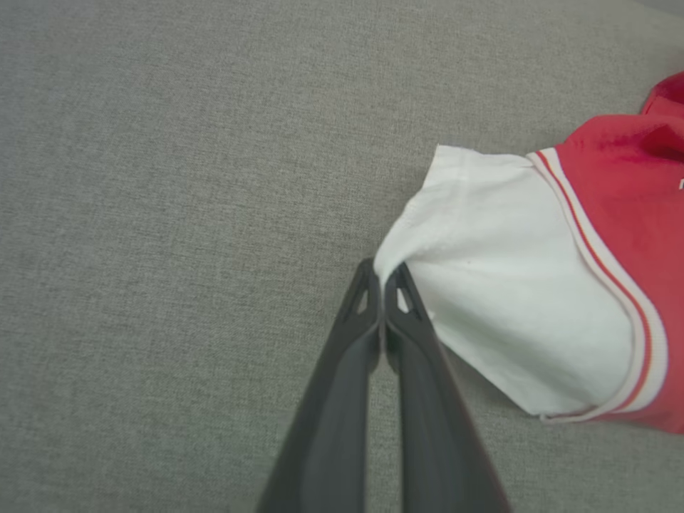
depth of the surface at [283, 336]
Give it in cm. around 16 cm
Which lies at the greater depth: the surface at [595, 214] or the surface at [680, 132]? the surface at [680, 132]
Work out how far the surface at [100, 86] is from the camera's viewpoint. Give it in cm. around 20 cm
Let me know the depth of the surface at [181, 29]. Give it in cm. around 21 cm
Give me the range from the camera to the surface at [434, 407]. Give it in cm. around 6 cm
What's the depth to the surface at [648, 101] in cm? around 21 cm
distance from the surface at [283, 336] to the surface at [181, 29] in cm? around 20 cm
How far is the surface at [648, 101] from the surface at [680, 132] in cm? around 5 cm
